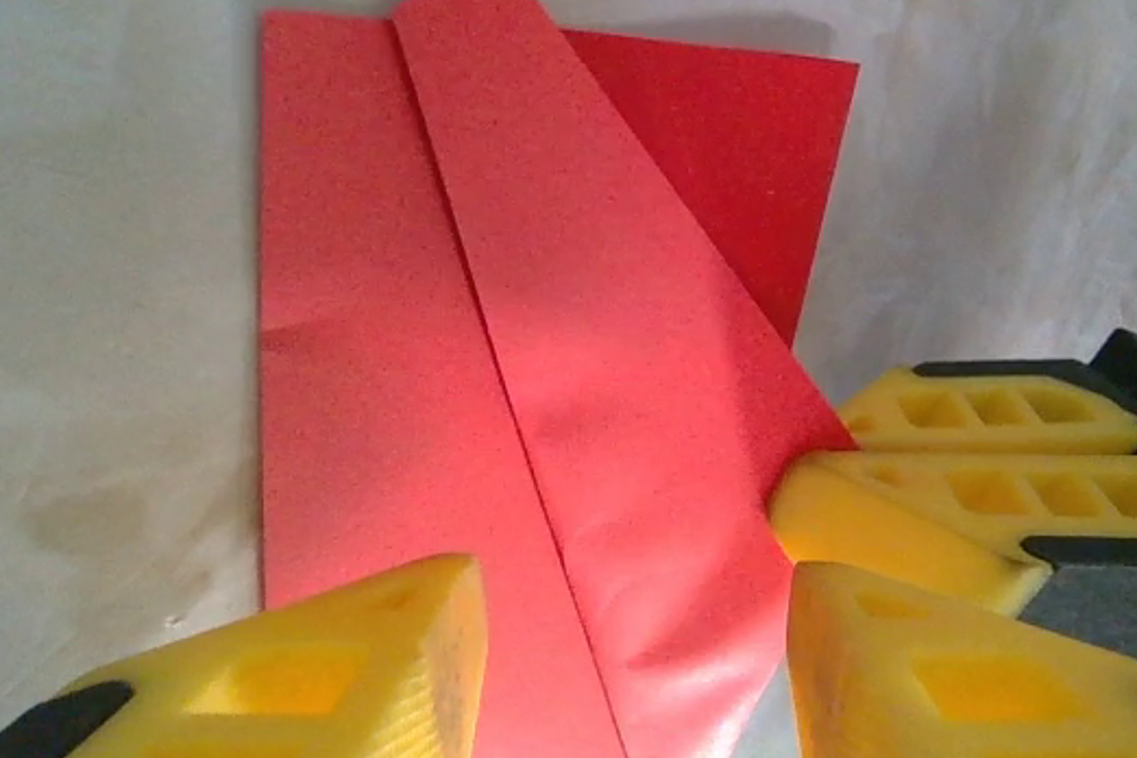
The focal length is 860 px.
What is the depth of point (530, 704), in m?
0.140
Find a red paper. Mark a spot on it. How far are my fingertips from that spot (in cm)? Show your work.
Where the fingertips would meet: pixel (637, 601), depth ≈ 9.4 cm
Red paper: pixel (661, 399), depth ≈ 12.7 cm
Ahead = object depth - fingertip depth = 12.7 - 9.4 = 3.3 cm
Right of the fingertips ≈ 0.4 cm
Down from the fingertips ≈ -1.8 cm
Straight-line distance = √(ahead² + right² + down²) = √(3.3² + 0.4² + (-1.8)²) = 3.8 cm
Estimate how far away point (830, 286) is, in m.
0.173
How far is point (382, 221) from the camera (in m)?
0.092
